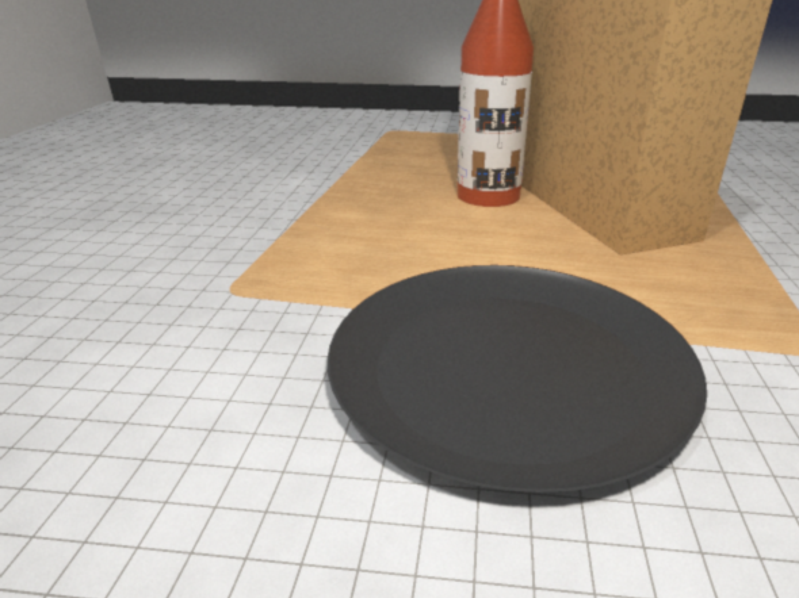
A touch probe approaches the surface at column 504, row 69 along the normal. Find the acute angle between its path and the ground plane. 0 deg
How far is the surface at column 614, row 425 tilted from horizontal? 0 deg
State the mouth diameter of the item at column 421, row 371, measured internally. 18.9 cm
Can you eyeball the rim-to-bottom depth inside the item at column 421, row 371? 1.2 cm
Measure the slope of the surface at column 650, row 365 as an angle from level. 21 deg
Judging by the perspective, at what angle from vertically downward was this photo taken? 60 deg
